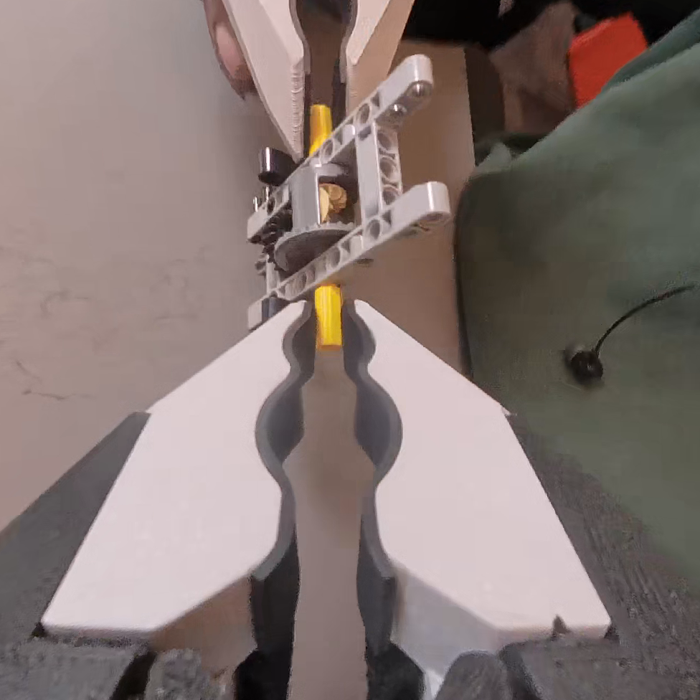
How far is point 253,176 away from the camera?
0.814 ft

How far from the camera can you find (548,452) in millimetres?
89

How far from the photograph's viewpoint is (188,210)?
0.224 m

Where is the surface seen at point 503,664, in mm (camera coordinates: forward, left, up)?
(62, -16, -34)

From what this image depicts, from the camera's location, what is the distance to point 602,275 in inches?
11.21

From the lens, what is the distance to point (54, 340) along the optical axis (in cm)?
18.2

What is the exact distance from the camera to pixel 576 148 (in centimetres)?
30.6

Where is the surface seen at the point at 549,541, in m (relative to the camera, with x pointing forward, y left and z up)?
(0.075, -0.026, -0.025)

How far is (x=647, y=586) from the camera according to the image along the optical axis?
0.228 feet

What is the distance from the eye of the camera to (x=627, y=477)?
256mm

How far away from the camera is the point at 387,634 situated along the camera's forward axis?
75 mm
